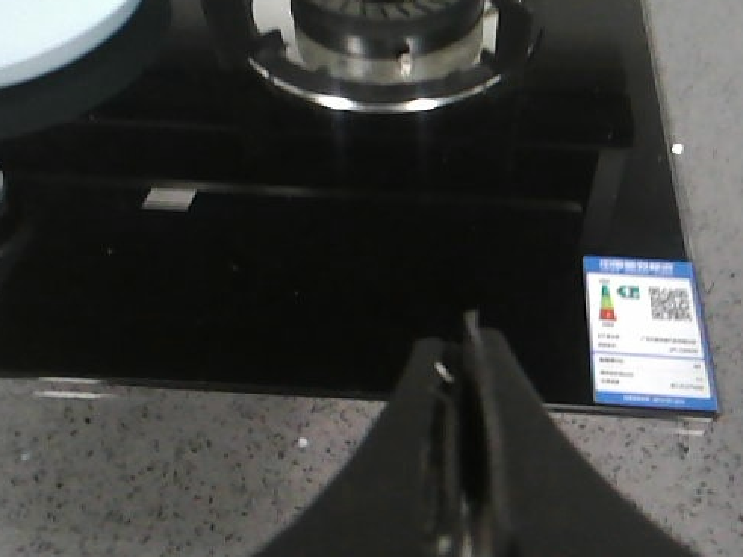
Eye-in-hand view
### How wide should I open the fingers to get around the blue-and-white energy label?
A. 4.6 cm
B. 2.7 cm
A

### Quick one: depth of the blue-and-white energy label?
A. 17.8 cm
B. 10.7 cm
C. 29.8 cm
C

